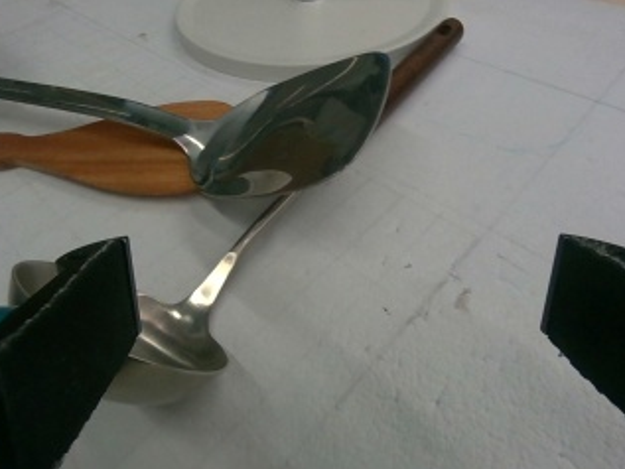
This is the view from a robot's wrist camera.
1. What's the z-distance of point [462, 136] from the camera, in cm? No need to be exact. Just the number.
23
2. Looking at this photo, what's the depth of point [495, 292], in cm? No need to be exact. Just the number.
17
3. What's the depth to point [73, 40], in cm? No need to be exact. Just the number.
33
4. What's the length of the vector from point [523, 361] to the wooden spatula near [71, 154], in cm? No need to be exact. Just the number.
23
5. Depth comparison between point [523, 361] and the wooden spatula near [71, 154]: which is farther?
wooden spatula near [71, 154]
6. Find the real distance, not the image one, between point [462, 136] and point [397, 261]. In cm, please. No need to be exact. Just the number.
9
